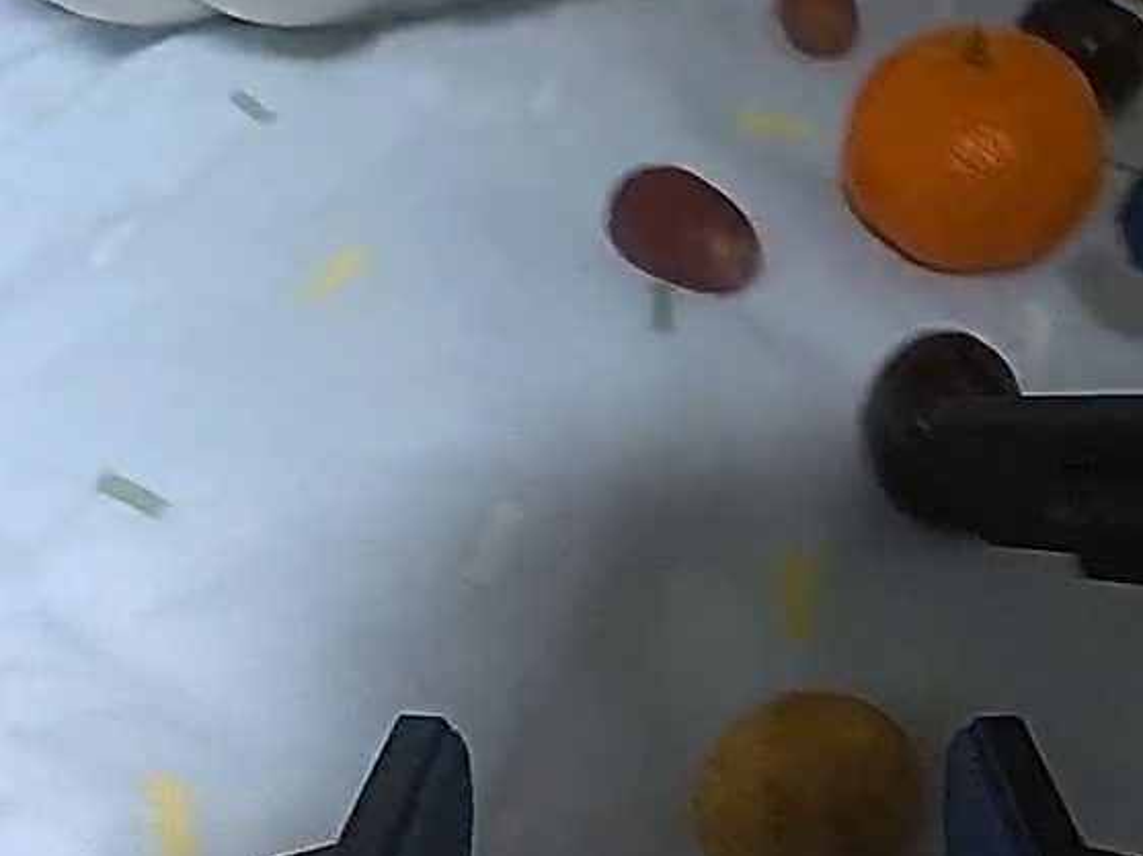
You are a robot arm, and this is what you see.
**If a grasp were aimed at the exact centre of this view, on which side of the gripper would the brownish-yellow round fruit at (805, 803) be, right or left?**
right

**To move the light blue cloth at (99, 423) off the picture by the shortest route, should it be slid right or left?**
left

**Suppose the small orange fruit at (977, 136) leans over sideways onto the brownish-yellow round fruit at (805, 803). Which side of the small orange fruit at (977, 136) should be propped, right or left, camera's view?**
left

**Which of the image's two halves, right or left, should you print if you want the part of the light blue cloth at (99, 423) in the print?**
left

